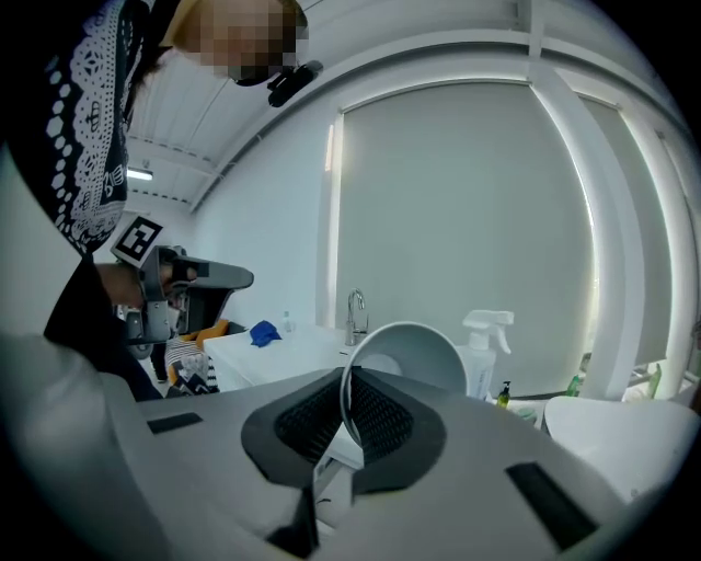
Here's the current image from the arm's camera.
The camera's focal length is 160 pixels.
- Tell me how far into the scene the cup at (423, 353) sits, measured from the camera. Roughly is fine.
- Looks like 120 millimeters.
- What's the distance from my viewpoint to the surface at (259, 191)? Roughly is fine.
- That's 1262 millimeters.
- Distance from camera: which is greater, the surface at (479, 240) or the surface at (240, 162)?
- The surface at (240, 162) lies farther out.
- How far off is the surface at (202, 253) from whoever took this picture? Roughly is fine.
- Maybe 2091 millimeters.
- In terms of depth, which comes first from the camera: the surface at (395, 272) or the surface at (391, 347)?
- the surface at (391, 347)
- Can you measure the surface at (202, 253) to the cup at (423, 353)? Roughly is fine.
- Looks like 3224 millimeters.
